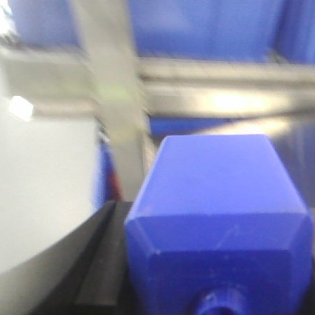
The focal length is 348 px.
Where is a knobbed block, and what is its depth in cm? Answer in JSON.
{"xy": [218, 191], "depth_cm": 8.6}
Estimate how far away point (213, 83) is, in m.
0.59
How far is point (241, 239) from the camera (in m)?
0.07
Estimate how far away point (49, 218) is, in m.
1.33
